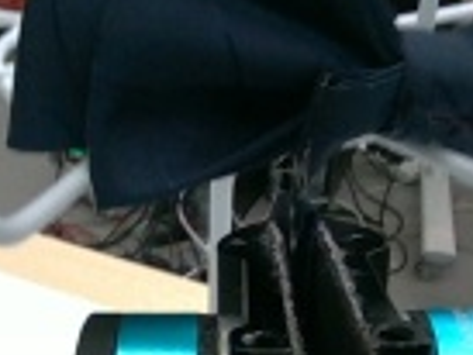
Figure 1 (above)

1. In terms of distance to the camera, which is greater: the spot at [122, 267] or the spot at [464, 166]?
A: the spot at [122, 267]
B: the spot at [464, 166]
A
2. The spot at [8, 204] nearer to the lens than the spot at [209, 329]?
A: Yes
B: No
B
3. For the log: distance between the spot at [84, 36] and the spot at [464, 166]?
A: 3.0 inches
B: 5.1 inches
A
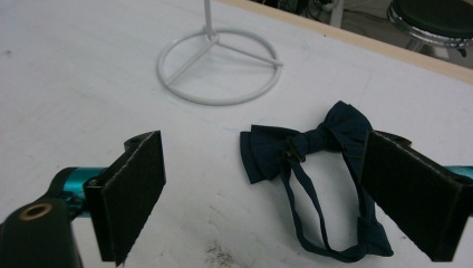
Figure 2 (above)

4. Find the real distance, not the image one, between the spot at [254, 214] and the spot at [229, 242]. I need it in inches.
1.0 inches
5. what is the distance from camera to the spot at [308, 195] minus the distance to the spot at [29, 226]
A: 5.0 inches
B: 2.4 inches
A
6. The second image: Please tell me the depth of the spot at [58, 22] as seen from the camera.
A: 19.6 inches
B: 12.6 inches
B
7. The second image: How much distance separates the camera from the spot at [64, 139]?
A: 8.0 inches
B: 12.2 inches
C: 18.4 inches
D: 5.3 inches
A
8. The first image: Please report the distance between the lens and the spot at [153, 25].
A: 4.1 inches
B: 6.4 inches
A
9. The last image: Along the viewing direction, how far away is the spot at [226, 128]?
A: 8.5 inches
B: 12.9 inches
A
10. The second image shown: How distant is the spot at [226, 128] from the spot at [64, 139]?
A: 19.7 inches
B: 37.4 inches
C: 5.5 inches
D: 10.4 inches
C
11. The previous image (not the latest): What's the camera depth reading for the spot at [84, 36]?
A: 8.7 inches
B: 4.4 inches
B
